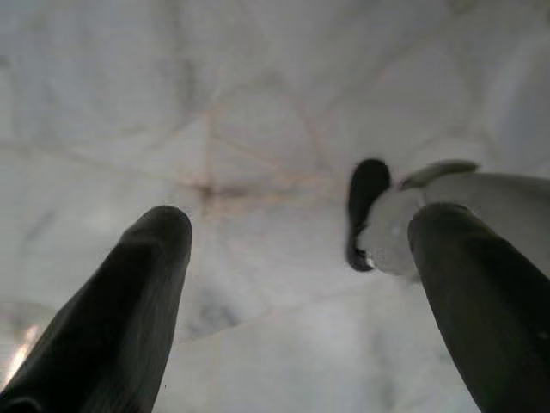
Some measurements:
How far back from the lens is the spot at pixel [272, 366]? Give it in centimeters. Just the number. 64.3
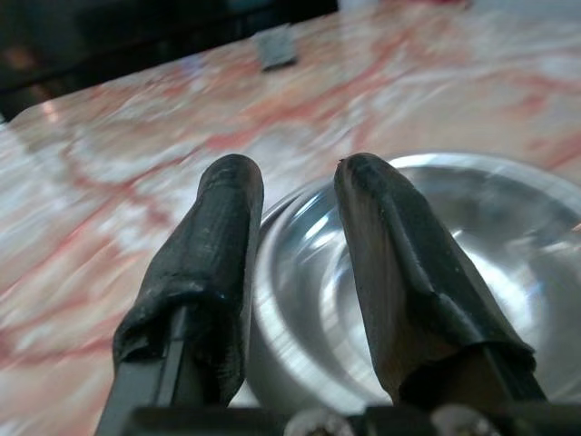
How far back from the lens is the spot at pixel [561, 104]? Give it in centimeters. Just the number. 31.6
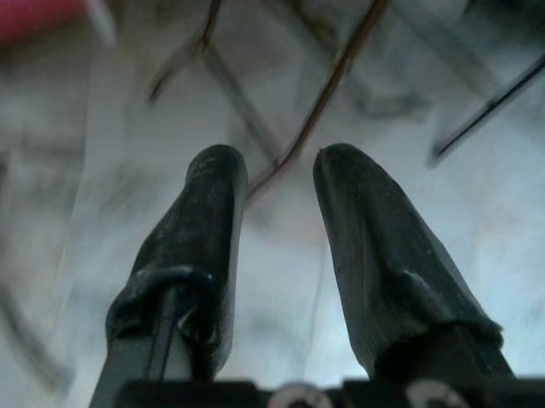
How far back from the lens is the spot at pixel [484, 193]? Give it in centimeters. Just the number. 82.1
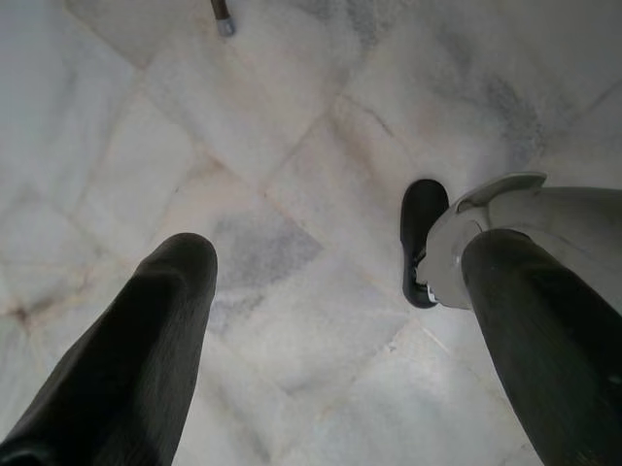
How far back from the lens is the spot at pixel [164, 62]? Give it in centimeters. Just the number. 60.9
